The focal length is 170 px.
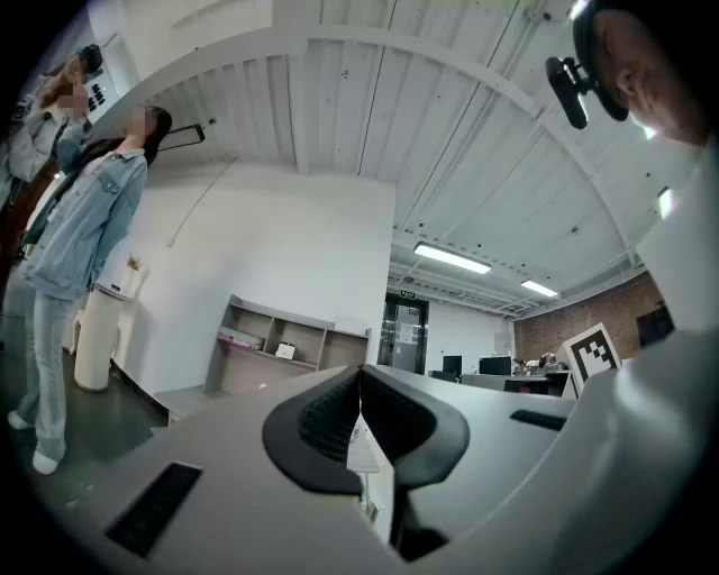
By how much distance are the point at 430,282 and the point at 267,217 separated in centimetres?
349.5

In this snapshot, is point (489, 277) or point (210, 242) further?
point (489, 277)

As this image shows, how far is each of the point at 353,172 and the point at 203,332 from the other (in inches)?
79.64

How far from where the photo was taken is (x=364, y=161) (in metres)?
1.546

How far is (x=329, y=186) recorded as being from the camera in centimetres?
154.1

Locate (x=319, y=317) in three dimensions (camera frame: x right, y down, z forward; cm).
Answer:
(-25.3, 20.9, 107.4)

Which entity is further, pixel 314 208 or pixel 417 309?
pixel 417 309

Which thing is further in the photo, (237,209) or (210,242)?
(237,209)

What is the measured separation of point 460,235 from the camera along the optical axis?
7.450 feet

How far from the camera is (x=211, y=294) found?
38.90 inches

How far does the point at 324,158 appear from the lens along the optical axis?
156.4 centimetres

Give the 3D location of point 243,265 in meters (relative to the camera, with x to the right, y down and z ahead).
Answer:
(-0.849, -0.145, 1.107)

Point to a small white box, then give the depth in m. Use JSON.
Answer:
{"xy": [285, 349], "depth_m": 0.804}

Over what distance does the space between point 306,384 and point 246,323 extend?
114.2 cm

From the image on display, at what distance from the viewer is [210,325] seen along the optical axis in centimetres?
91.7

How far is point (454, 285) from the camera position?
334.0 cm

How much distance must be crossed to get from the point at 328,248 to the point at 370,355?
82.5cm

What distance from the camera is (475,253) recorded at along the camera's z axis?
2.550 m
